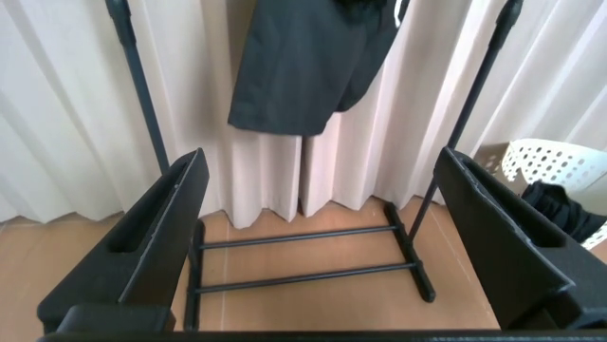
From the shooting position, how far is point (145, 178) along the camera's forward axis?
104.8 cm

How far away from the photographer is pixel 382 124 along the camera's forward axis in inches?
39.73

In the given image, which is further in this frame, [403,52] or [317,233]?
[317,233]

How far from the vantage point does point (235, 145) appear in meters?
0.919

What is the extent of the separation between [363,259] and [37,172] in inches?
45.34

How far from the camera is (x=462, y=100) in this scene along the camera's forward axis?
1.015 meters

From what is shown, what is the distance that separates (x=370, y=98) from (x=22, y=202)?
1.245 m

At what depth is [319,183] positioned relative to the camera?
1117mm

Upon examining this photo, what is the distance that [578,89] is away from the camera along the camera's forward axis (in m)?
1.019

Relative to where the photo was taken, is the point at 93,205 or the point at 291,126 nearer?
the point at 291,126

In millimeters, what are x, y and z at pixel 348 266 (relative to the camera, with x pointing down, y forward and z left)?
(335, 1095, -174)

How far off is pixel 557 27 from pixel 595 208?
676 millimetres

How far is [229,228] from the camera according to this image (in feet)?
3.911

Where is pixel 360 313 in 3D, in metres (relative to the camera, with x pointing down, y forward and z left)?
(0.446, 0.975, -0.195)

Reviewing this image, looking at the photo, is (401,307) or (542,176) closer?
(401,307)

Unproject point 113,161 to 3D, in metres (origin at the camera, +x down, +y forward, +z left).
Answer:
(-0.031, 0.956, 0.576)

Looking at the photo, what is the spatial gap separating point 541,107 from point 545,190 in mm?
303

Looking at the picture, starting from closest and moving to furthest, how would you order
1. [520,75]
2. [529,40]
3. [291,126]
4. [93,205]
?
[291,126]
[529,40]
[520,75]
[93,205]

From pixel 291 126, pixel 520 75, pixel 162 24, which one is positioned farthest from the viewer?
pixel 520 75

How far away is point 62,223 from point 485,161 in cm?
168.1

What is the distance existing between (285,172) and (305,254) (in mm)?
313

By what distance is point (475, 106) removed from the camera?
1.006 meters

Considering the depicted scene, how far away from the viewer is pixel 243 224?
3.806 feet
